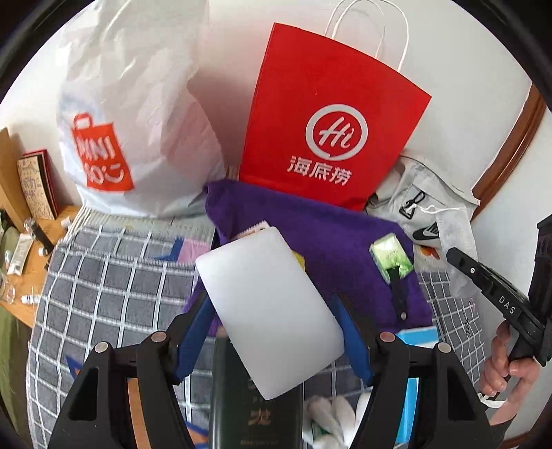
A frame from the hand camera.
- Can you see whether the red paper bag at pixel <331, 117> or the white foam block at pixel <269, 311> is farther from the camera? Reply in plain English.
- The red paper bag is deeper.
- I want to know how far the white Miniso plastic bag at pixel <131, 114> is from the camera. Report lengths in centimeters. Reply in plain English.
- I'd say 12.8 centimeters.
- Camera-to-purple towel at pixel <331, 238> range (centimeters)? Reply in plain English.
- Estimated at 33.5 centimeters.
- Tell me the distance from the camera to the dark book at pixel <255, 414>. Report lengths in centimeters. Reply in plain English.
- 12.7 centimeters.
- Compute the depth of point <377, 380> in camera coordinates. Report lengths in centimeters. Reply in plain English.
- The depth is 5.5 centimeters.
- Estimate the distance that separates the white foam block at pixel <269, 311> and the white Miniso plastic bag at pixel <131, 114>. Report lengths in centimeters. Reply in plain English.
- roughly 18.7 centimeters
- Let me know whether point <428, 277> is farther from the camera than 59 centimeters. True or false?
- False
